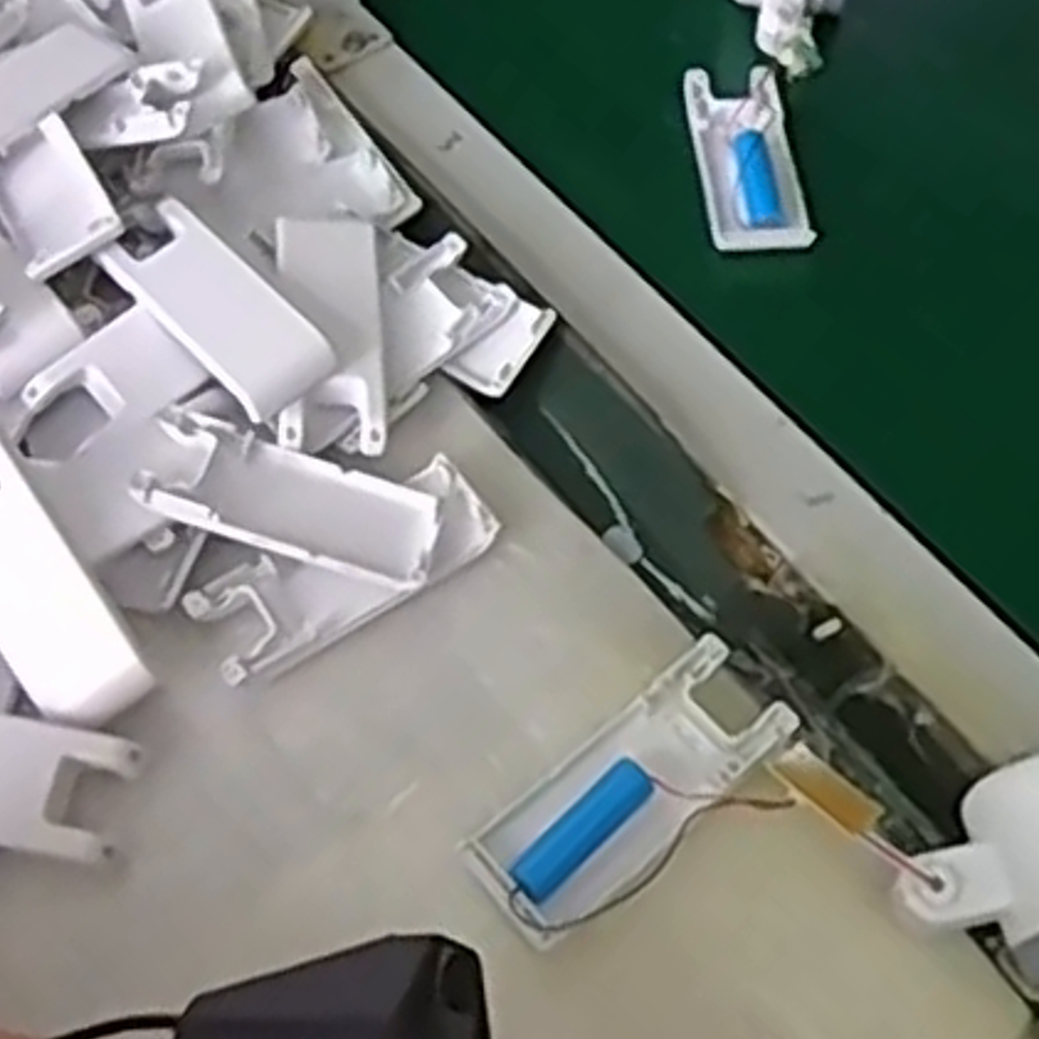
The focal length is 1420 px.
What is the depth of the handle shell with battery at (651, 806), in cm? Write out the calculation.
Edges: (523, 931), (783, 704)
Real size ~ 10.4 cm
Apparent size = sqrt((783 - 523)**2 + (931 - 704)**2) = 345 px
Distance from the camera = focal length * real size / apparent size = 1420 * 10.4 / 345 = 42.8 cm
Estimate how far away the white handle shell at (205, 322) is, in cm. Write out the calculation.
Edges: (157, 207), (326, 380)
Real size ~ 8.9 cm
Apparent size = sqrt((326 - 157)**2 + (380 - 207)**2) = 242 px
Distance from the camera = focal length * real size / apparent size = 1420 * 8.9 / 242 = 52.2 cm
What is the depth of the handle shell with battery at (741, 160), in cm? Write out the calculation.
Edges: (756, 65), (794, 251)
Real size ~ 8.2 cm
Apparent size = sqrt((794 - 756)**2 + (251 - 65)**2) = 190 px
Distance from the camera = focal length * real size / apparent size = 1420 * 8.2 / 190 = 61.3 cm
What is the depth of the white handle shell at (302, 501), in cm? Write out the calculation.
Edges: (135, 469), (429, 563)
Real size ~ 10.7 cm
Apparent size = sqrt((429 - 135)**2 + (563 - 469)**2) = 309 px
Distance from the camera = focal length * real size / apparent size = 1420 * 10.7 / 309 = 49.2 cm
